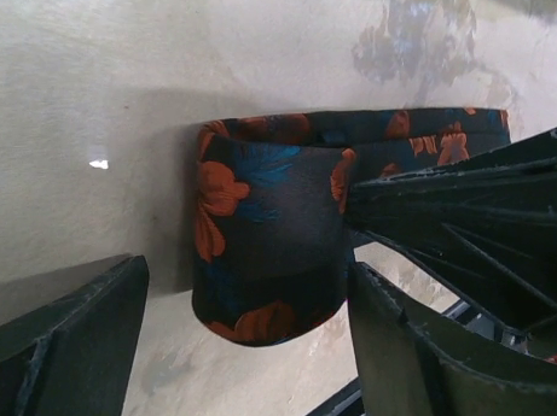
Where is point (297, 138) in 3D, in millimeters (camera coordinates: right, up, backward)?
(7, 27, -180)

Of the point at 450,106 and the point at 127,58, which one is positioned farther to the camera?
the point at 450,106

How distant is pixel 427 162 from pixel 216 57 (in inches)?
5.44

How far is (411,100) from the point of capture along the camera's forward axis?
0.822 ft

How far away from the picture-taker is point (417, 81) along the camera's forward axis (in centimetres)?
25.0

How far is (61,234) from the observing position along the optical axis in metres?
0.13

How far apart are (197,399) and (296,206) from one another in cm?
9.6

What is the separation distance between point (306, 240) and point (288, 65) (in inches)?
2.79

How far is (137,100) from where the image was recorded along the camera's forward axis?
0.14m

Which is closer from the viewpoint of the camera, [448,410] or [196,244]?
[448,410]

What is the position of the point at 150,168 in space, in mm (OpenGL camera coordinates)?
(-40, 13, -146)

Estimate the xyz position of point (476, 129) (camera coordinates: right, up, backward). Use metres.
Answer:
(0.128, 0.051, -0.303)

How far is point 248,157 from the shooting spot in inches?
5.32

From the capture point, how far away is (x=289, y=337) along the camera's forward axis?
0.506 ft

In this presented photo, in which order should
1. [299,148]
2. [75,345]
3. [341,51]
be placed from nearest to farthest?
[75,345]
[299,148]
[341,51]

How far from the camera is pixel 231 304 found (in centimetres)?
14.7

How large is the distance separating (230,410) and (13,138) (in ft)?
0.47

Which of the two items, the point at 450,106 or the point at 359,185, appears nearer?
the point at 359,185

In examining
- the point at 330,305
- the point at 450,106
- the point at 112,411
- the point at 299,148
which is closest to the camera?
the point at 112,411

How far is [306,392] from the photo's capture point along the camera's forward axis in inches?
9.70

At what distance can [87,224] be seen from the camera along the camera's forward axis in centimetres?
13.6

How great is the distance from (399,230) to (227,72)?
8.3 centimetres

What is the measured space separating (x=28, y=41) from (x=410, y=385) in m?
0.11
